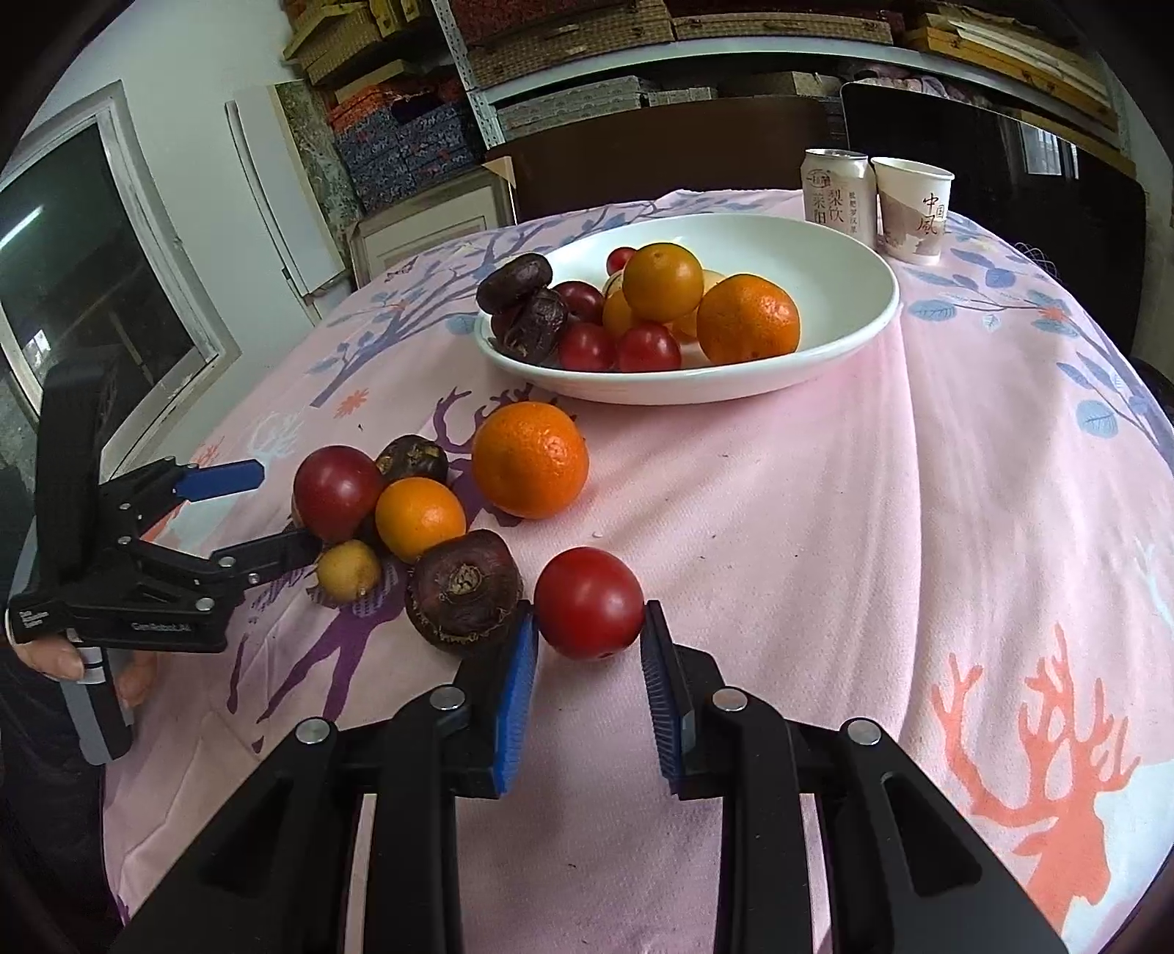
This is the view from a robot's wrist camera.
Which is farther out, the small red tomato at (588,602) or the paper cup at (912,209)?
the paper cup

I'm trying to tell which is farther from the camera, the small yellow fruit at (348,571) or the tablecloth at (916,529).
The small yellow fruit, I'd say.

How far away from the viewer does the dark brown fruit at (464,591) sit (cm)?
14.3 centimetres.

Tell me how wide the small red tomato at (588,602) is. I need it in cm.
I'd estimate 2.8 centimetres.

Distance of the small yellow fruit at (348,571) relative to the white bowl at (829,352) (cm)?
Around 21.1 centimetres, point to point.

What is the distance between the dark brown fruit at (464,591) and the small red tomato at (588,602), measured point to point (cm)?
Estimated: 5.4 centimetres.

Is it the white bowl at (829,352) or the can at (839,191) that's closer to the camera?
The white bowl is closer.

